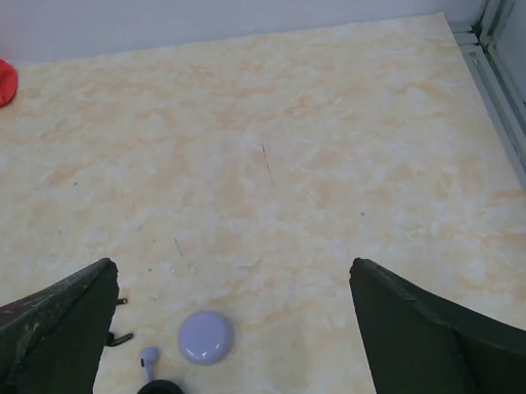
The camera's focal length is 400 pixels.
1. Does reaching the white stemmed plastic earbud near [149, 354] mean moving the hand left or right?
Left, that's it.
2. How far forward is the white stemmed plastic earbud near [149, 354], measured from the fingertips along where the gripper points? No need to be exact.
Something like 6 cm.
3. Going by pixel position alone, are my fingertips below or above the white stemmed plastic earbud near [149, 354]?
In the photo, the fingertips are above the white stemmed plastic earbud near [149, 354].
